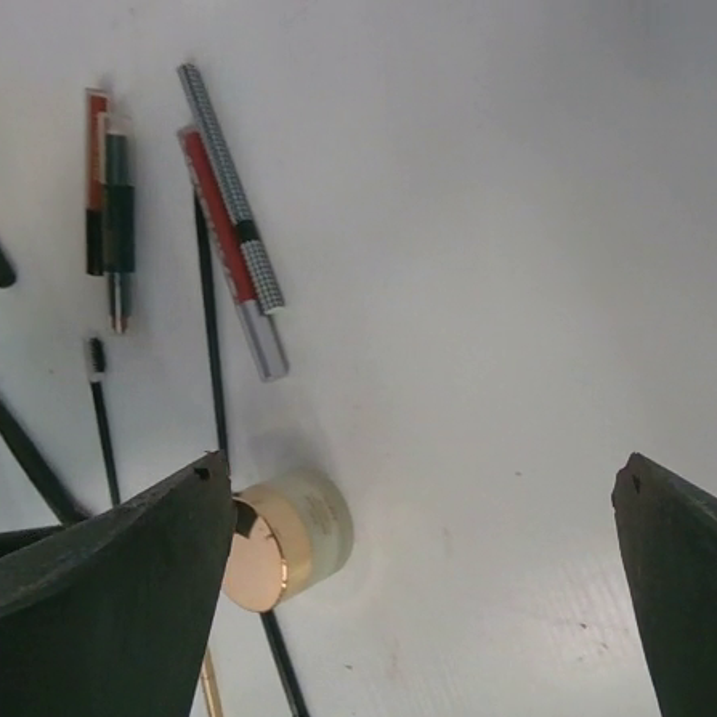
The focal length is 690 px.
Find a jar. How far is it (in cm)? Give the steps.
Location: (299, 539)
Endpoints: (251, 486), (309, 588)
Span in pixels = √((309 − 251)² + (588 − 486)²) = 117 px
True span ≈ 5.4 cm
Distance = focal length × true span / span in pixels = 690 × 5.4 / 117 = 31.8 cm
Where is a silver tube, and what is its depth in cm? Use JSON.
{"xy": [234, 209], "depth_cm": 33.1}
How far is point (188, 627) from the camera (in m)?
0.120
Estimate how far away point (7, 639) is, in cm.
6.9
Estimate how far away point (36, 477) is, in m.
0.493
